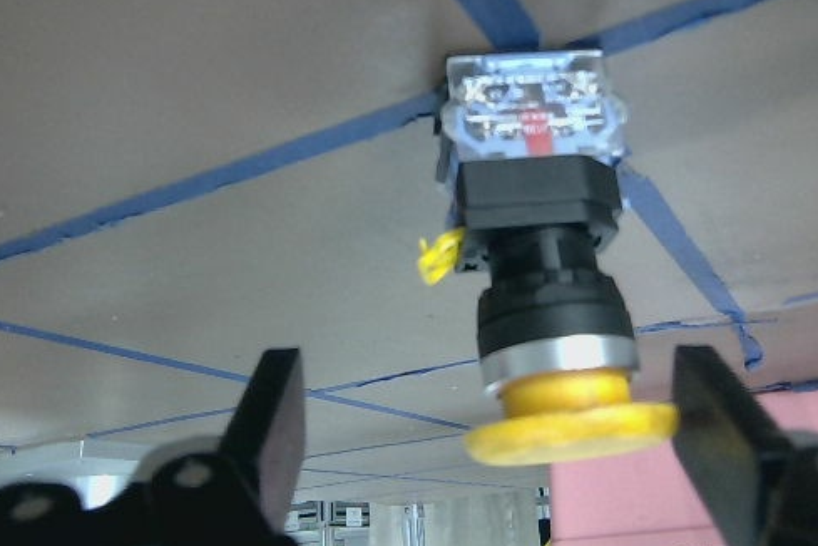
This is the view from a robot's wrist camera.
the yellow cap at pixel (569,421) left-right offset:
right by 11 mm
